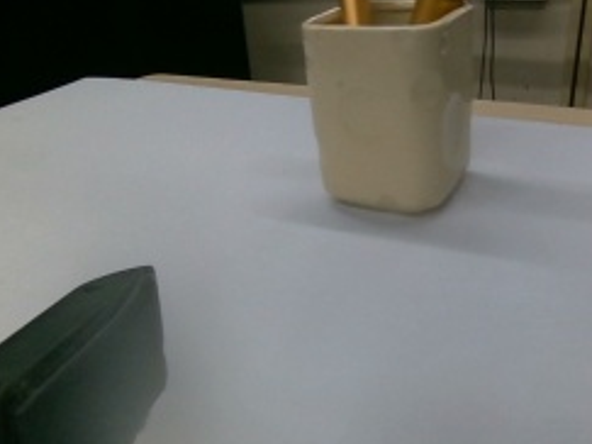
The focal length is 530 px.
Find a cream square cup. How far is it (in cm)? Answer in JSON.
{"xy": [391, 69], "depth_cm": 26.7}
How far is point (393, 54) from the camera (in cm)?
26.2
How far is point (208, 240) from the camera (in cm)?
31.4
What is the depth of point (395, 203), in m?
0.312
